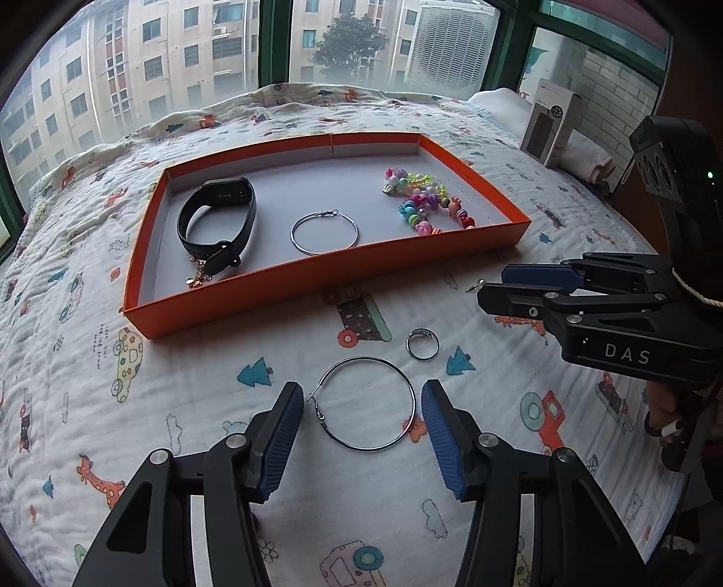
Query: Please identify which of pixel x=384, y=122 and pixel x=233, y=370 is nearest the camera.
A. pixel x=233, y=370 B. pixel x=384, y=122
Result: A.
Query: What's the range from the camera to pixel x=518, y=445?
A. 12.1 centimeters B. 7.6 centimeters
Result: A.
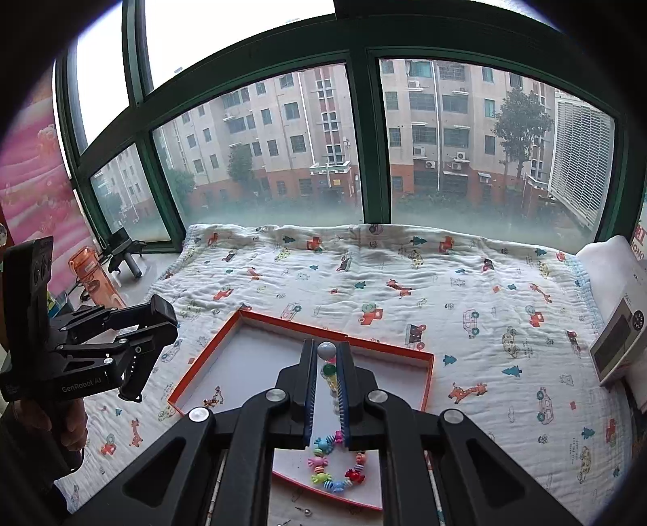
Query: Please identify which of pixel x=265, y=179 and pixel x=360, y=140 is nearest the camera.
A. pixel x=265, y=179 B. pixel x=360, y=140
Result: B.
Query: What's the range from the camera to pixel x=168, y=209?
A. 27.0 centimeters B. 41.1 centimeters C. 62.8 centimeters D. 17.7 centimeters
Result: C.
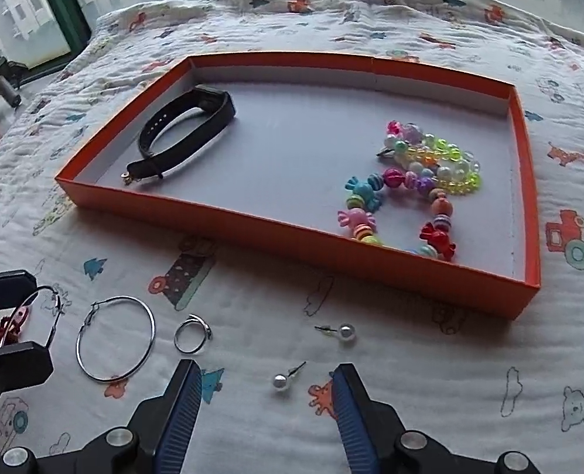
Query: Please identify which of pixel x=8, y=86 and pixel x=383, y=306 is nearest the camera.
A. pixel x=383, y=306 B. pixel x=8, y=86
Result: A.
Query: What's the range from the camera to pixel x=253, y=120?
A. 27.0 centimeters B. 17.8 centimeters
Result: A.
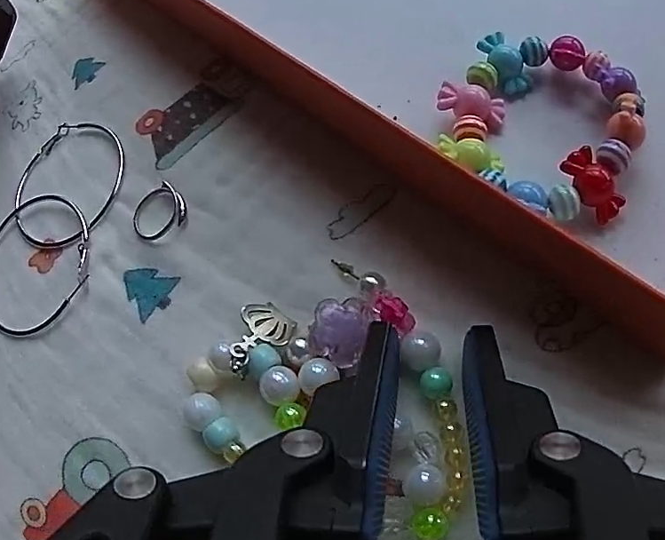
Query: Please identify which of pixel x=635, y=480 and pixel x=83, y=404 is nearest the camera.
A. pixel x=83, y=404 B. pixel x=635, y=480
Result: B.
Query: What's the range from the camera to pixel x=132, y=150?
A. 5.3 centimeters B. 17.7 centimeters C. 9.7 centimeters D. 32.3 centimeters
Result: B.
